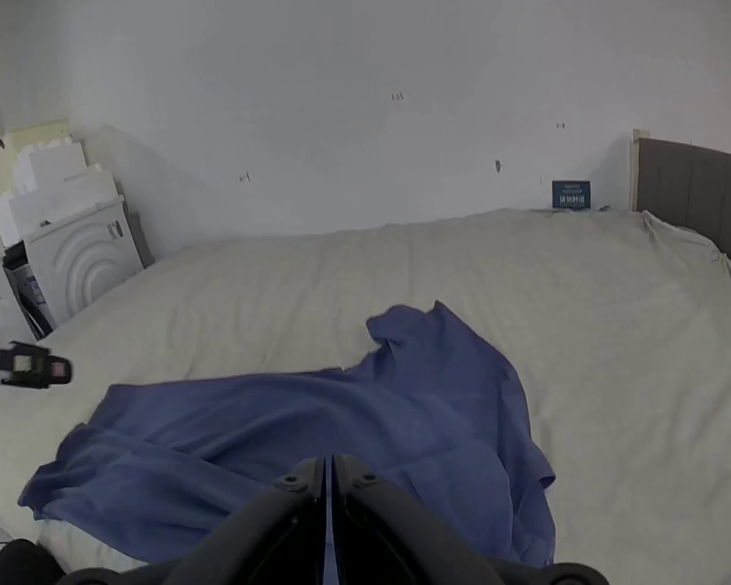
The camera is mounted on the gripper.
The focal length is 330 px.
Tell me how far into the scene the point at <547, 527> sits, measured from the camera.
0.201 m
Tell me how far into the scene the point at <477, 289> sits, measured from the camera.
0.618 m
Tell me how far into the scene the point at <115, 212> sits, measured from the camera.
1.150 m
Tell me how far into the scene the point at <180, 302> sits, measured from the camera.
0.752 m
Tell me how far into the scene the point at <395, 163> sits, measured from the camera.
1.166 m
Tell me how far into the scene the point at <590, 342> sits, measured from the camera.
0.425 m
